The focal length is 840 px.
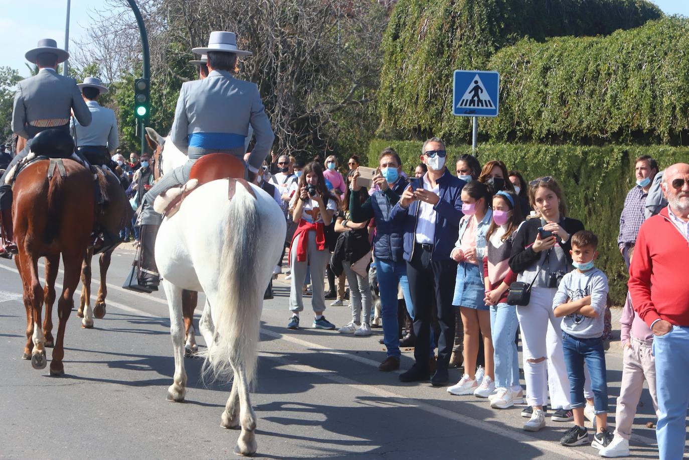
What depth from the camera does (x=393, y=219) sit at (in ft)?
26.6

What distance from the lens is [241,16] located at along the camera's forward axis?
2208 cm

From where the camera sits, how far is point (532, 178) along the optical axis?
12.6 meters

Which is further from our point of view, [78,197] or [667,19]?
[667,19]

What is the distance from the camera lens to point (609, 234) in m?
11.7

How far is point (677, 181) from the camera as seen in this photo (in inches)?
191

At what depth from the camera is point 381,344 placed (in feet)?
32.1

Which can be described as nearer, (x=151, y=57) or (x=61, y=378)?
(x=61, y=378)

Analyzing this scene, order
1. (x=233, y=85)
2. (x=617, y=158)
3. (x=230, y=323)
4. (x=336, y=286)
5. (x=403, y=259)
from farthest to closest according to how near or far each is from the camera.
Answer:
(x=336, y=286)
(x=617, y=158)
(x=403, y=259)
(x=233, y=85)
(x=230, y=323)

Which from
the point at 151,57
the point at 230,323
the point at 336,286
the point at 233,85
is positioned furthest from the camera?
the point at 151,57

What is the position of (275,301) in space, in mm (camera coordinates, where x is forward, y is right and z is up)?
(13125, -1080, -1103)

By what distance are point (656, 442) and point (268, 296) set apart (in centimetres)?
381

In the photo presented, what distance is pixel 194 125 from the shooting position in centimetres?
696

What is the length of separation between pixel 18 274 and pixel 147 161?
509 cm

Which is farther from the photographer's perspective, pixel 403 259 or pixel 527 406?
pixel 403 259

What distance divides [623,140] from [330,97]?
1286 centimetres

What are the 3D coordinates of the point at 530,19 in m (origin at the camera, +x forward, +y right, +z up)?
(15.73, 3.46, 3.91)

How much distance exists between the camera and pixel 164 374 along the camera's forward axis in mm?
7973

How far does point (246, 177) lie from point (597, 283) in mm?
3041

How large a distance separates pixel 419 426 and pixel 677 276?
2452 mm

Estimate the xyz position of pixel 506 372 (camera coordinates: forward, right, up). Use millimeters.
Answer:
(7090, 1363, -1198)

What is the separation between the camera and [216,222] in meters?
5.99

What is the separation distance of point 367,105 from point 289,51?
2.96m
